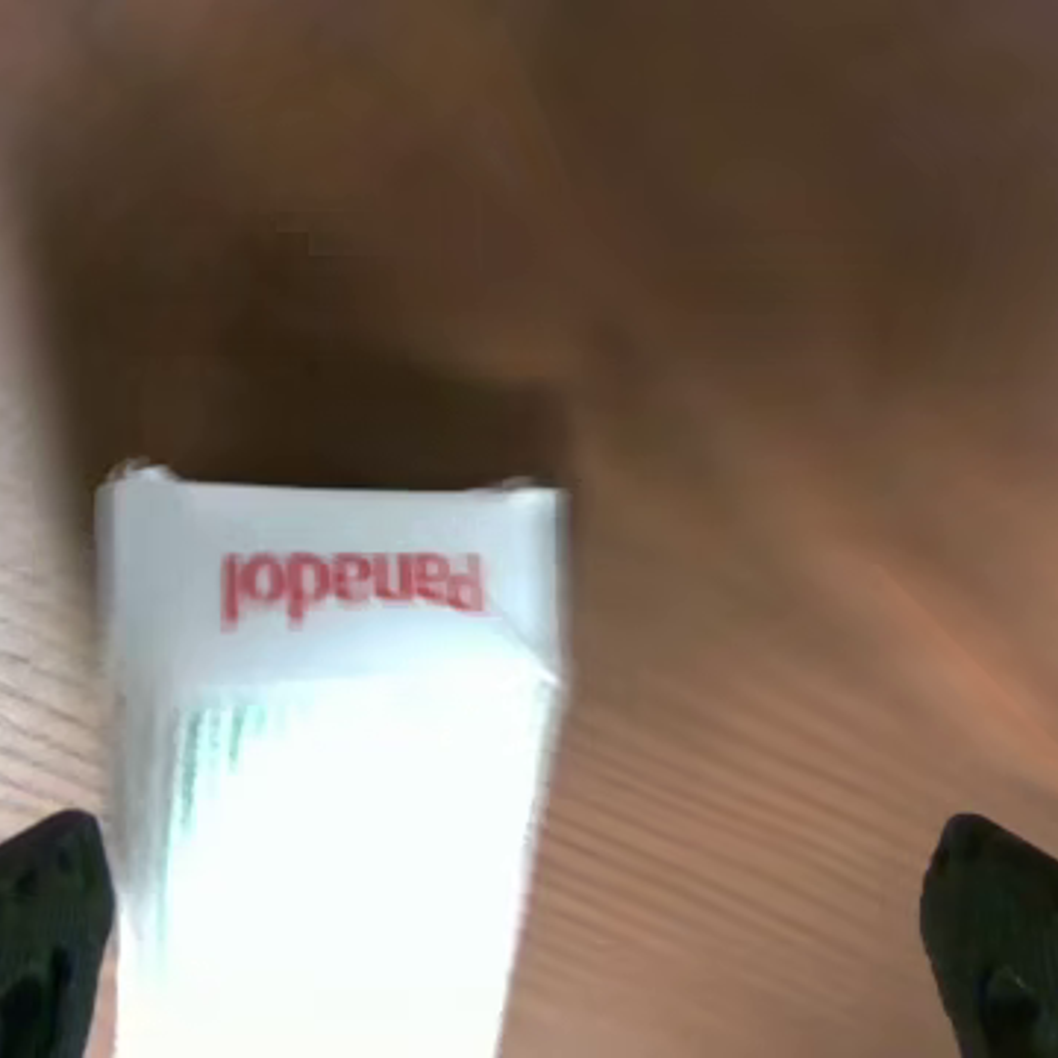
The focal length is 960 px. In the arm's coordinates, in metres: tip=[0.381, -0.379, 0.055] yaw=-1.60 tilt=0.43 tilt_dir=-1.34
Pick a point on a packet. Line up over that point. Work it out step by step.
Packet: pixel (336, 618)
Where the gripper would land: (418, 740)
Error right in the image ≈ -0.008 m
Error up in the image ≈ 0.016 m
Image right, in the arm's axes = (cos(yaw), sin(yaw)) = (cos(-1.60), sin(-1.60)) = (-0.029, -1.000)
Image up, in the arm's axes = (-sin(yaw), cos(yaw)) = (1.000, -0.029)
Move = error right · image right + error up · image up = -0.008 · (-0.029, -1.000) + 0.016 · (1.000, -0.029) = (0.016, 0.008) m
Target = tip + move = (0.381, -0.379) + (0.016, 0.008) = (0.397, -0.371) m
Length of the move = √(0.016² + 0.008²) = 0.018 m
Lined up before the move (within 0.02 m)? 0.018 < 0.02, so yes
